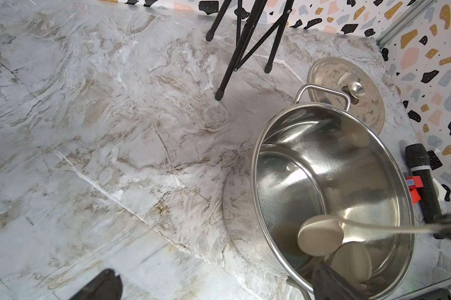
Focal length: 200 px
Is the pot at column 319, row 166 still farther away than 70 cm along the line the tool tip is pointing? Yes or no?
no
Give the lateral move that would center the gripper on the pot. Reply in plain English.
It comes to 22.8 cm right.
